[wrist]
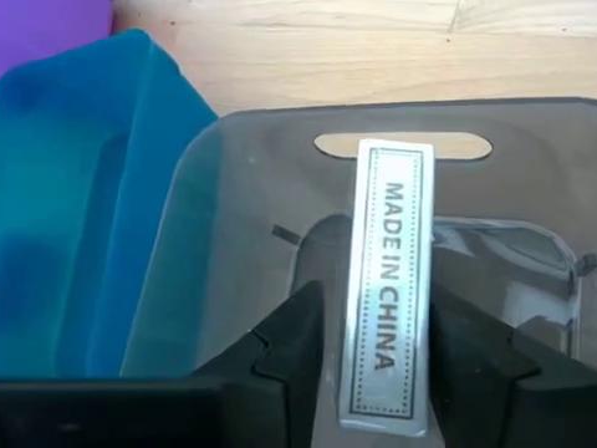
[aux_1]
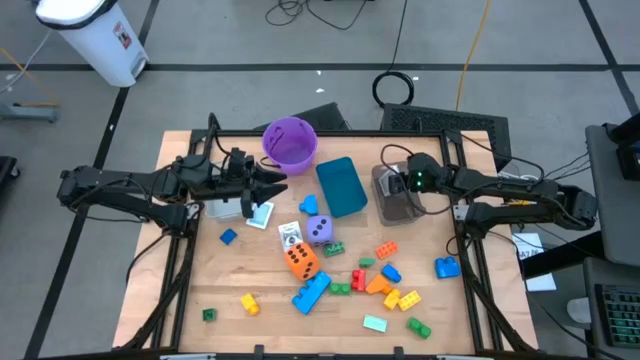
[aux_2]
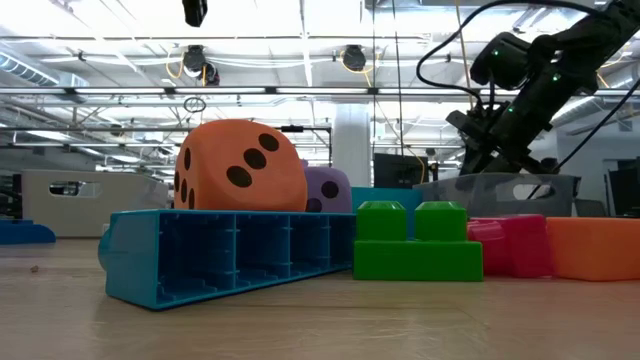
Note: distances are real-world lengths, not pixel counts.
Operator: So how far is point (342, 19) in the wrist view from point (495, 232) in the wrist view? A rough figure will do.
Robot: approximately 6 inches
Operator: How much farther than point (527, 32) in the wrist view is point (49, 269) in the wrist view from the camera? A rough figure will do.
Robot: approximately 3 inches
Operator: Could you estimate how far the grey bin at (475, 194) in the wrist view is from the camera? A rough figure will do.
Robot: approximately 6 inches
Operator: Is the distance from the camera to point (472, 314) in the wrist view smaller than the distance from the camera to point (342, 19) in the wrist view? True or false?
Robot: true
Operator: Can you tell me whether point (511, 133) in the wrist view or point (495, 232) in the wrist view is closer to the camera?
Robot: point (511, 133) in the wrist view
